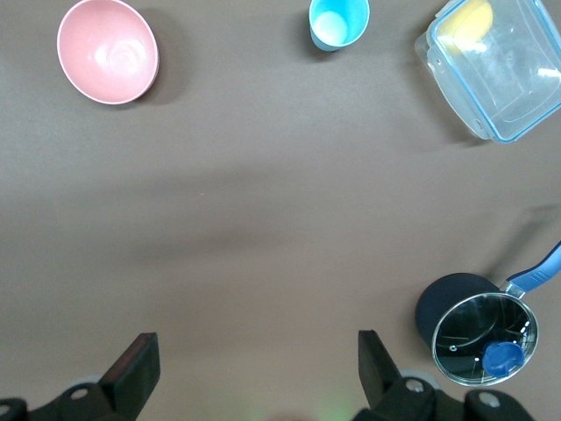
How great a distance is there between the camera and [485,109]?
486 millimetres

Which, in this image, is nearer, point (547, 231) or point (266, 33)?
point (266, 33)

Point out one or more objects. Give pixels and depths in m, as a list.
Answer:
- single blue cup [337,23]: 0.498 m

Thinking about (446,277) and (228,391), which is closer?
(446,277)

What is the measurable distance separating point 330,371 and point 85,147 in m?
0.588

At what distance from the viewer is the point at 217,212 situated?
56.9 cm

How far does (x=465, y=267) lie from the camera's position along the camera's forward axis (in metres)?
0.601

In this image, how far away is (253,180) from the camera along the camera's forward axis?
0.557 metres

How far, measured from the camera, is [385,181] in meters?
0.561

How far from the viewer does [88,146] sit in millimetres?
540

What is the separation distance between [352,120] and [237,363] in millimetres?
487

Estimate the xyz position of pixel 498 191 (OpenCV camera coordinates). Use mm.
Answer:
(365, -34, 569)

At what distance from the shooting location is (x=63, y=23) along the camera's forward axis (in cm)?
45.4

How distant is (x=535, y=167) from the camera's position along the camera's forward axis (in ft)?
1.839

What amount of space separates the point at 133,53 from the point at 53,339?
52.8 cm

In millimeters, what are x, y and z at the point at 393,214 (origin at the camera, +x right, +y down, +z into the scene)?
(188, 4, 576)

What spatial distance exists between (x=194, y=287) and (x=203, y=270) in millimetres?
37

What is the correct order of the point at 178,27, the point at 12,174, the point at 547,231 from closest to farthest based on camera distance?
1. the point at 178,27
2. the point at 12,174
3. the point at 547,231
